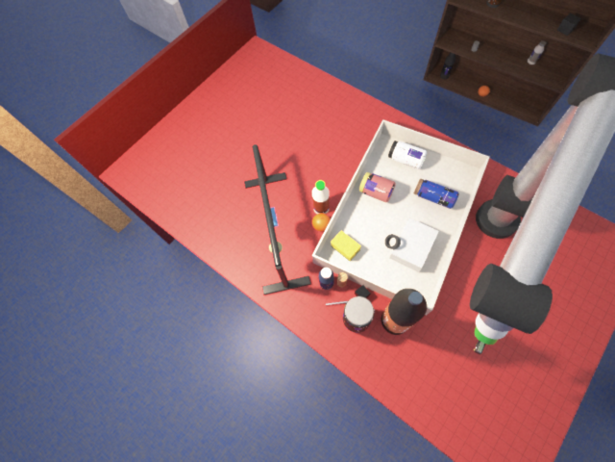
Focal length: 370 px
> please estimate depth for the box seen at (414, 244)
Roughly 120 centimetres from the viewpoint.
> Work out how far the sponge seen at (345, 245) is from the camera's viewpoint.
About 123 centimetres from the camera.
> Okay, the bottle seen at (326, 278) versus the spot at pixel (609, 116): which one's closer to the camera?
I'd say the spot at pixel (609, 116).
